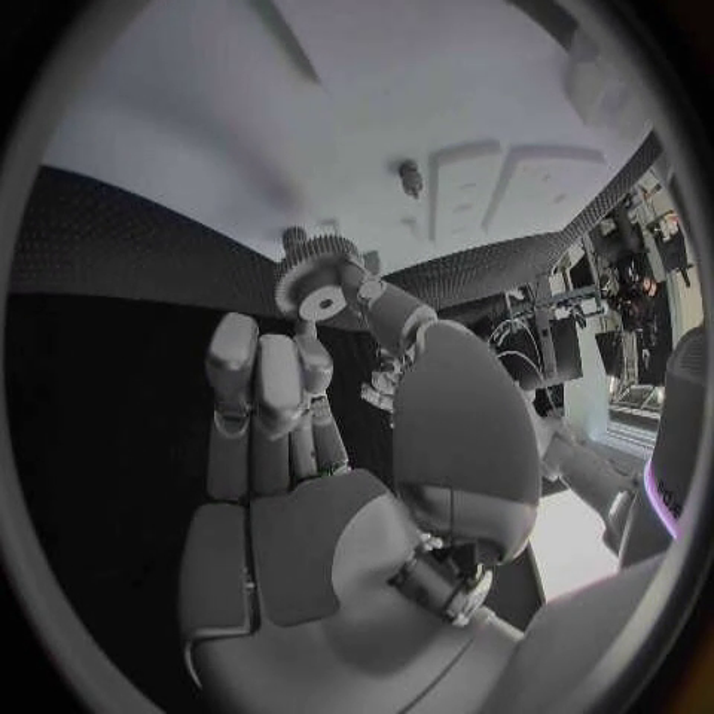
I'd like to know the distance between the spot at pixel column 378, row 164 and the spot at pixel column 476, row 208. I need it in millimetres. -> Looks like 111 millimetres.
Depth of the spot at pixel column 313, row 170 from the viewer in millimetres? -> The camera is 104 millimetres from the spot at pixel column 313, row 170.
Order the spot at pixel column 452, row 219 and the spot at pixel column 299, row 164 by distance to the camera: which is closest? -> The spot at pixel column 299, row 164 is the nearer one.
Estimate the camera's range to the spot at pixel column 378, row 164. I need it in millimetres. -> I'd say 108 millimetres.
How far does the spot at pixel column 476, row 208 lie from the point of view of this shot in millimetres? -> Maybe 149 millimetres.
Has the spot at pixel column 446, row 225 got more than 300 millimetres of space between it and the camera? (Y/N) -> N.
How far away from the viewer does the spot at pixel column 494, row 165 sit in millimetres? -> Estimated at 98 millimetres.
If I drew a straight line from the spot at pixel column 313, row 170 to the spot at pixel column 494, row 165, how long would it be in millimetres? -> About 130 millimetres, straight-line.
